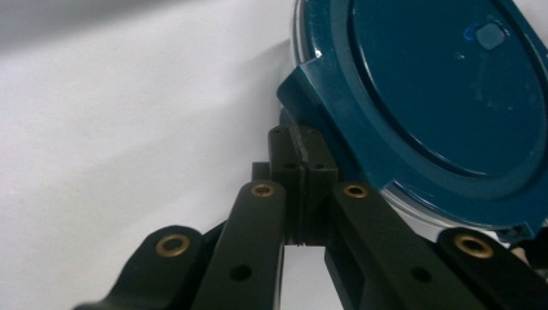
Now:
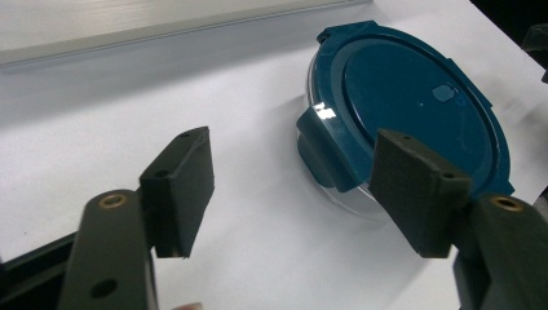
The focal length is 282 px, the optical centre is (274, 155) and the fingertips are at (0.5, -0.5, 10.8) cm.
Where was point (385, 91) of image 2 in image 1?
[412, 35]
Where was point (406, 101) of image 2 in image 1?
[440, 50]
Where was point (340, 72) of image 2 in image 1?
[345, 7]
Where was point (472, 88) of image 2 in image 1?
[526, 28]
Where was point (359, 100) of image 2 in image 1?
[373, 49]
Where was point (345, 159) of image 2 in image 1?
[354, 153]
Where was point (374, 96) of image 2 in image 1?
[395, 44]
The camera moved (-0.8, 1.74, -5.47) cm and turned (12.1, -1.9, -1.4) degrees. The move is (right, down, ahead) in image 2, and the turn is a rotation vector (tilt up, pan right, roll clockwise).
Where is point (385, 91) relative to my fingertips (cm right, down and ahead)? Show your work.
Same point in image 1: (412, 35)
Lens distortion: small
Corrected for the turn = (412, 35) rotated by (-12.1, 1.9, 1.4) degrees = (417, 102)
Shift in x = 417 − 385 = 32 px
Pixels from centre = 417 − 274 = 143 px
Depth = (focal length × move right − pixels from centre × move ahead) / shift = (282 × (-0.8) − 143 × (-5.47)) / 32 = (-225.6 − (-782.21)) / 32 = 556.61 / 32 = 17.4 cm
Right of the camera = (x − centre x) × depth / focal length = (385 − 274) × 17.4 / 282 = 6.8 cm
Down from the camera = (y − centre y) × depth / focal length = (91 − 155) × 17.4 / 282 = -3.9 cm
Offset = (right, down, depth) − fingertips = (6.8, -3.9, 17.4) − (0.5, -0.5, 10.8) = (6.3, -3.4, 6.6) cm
Between the fingers? no
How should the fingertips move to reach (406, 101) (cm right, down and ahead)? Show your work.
Same point in image 1: (440, 50)
Lens distortion: small
Corrected for the turn = (440, 50) rotated by (-12.1, 1.9, 1.4) degrees = (445, 116)
Shift in x = 445 − 406 = 39 px
Pixels from centre = 445 − 274 = 171 px
Depth = (focal length × move right − pixels from centre × move ahead) / shift = (282 × (-0.8) − 171 × (-5.47)) / 39 = (-225.6 − (-935.37)) / 39 = 709.77 / 39 = 18.2 cm
Right of the camera = (x − centre x) × depth / focal length = (406 − 274) × 18.2 / 282 = 8.5 cm
Down from the camera = (y − centre y) × depth / focal length = (101 − 155) × 18.2 / 282 = -3.5 cm
Offset = (right, down, depth) − fingertips = (8.5, -3.5, 18.2) − (0.5, -0.5, 10.8) = (8.0, -3.0, 7.4) cm
Between the fingers? no
